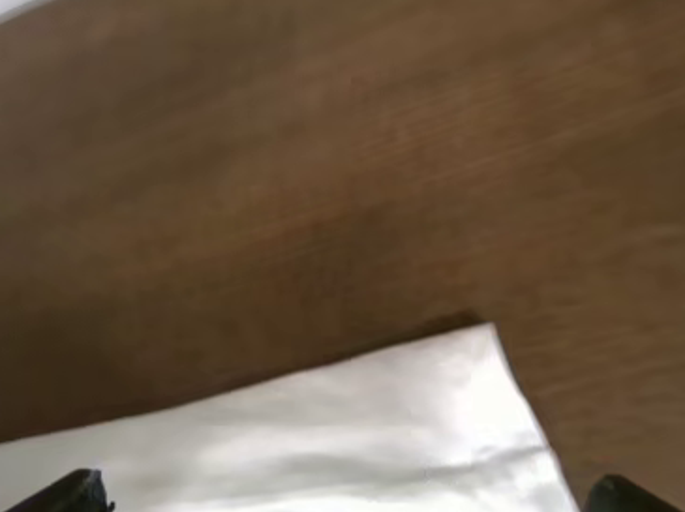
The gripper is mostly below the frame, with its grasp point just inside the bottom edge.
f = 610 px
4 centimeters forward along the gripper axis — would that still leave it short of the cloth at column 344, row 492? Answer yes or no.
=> Yes
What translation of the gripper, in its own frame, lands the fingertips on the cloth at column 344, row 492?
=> Left 0.1 centimeters, down 6.3 centimeters, forward 6.9 centimeters
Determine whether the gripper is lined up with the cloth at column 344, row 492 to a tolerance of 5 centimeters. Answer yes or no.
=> No
